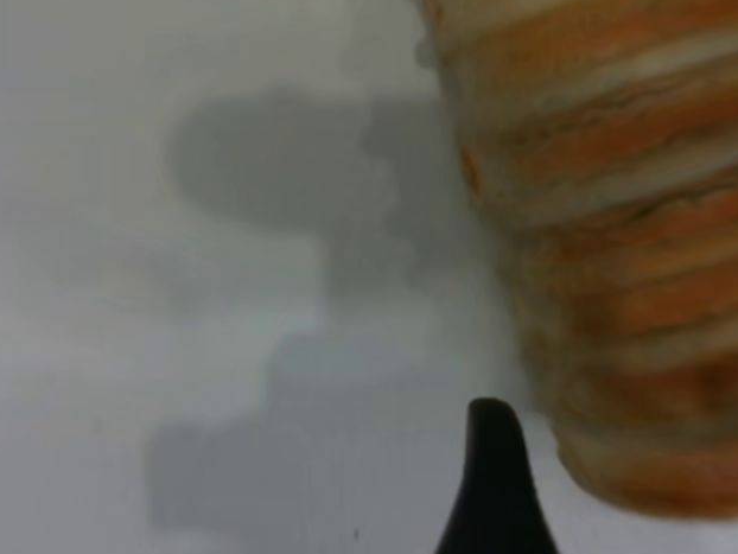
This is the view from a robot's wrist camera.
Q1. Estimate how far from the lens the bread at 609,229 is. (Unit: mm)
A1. 146

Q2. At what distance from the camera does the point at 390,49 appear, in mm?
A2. 178

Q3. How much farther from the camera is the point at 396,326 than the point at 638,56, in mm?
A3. 40

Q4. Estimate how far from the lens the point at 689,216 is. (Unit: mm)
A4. 141

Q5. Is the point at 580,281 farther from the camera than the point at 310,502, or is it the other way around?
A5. point at 310,502

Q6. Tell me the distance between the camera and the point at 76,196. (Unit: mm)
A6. 173

